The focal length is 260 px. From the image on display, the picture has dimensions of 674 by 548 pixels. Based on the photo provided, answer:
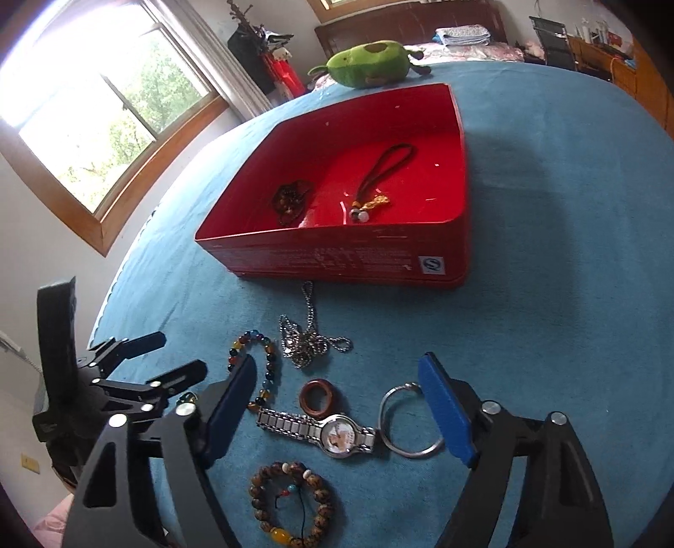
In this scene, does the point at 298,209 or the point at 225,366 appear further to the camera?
the point at 298,209

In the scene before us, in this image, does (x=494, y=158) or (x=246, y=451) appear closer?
(x=246, y=451)

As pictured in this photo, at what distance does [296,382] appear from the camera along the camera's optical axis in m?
0.187

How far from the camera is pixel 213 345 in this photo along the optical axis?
243mm

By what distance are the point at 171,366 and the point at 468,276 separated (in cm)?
32.7

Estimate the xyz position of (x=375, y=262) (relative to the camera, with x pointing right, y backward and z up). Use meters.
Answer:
(0.025, -0.167, 0.016)

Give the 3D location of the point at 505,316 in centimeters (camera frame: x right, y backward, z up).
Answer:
(11.2, -14.4, -1.9)

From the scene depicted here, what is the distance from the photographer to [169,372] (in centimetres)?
14.8

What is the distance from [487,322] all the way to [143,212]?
166.3 centimetres

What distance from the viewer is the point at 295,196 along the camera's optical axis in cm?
29.5

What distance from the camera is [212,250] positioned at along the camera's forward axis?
0.231 meters

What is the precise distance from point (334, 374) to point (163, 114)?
203.5 cm

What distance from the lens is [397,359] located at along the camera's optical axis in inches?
6.48

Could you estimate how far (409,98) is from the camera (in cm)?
23.6

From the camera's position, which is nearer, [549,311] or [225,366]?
[549,311]

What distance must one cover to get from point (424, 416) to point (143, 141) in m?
1.939

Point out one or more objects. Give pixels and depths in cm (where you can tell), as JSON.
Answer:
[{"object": "chain necklace", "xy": [310, 342]}, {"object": "blue cloth", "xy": [548, 253], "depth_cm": 14.6}, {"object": "wooden bead bracelet", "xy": [291, 510]}, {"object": "wristwatch", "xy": [333, 434], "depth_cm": 15.1}, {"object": "red box", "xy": [337, 257], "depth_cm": 17.7}]

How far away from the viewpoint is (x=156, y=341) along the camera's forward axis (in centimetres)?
22.1
